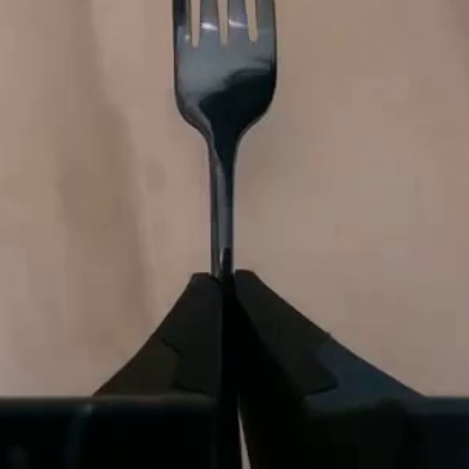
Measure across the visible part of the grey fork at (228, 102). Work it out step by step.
Actual size ≈ 2.0 cm
Edge pixels: (177, 104), (269, 102)
Size in pixels = √((269 − 177)² + (104 − 102)²) = 92 px
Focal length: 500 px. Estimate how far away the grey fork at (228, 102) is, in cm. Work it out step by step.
Depth = focal length × actual size ÷ size in pixels = 500 × 2.0 ÷ 92 = 10.9 cm
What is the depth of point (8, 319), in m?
0.150
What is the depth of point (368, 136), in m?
0.152
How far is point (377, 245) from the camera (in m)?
0.145
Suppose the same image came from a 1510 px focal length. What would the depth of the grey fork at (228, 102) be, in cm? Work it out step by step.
Depth = focal length × actual size ÷ size in pixels = 1510 × 2.0 ÷ 92 = 32.8 cm
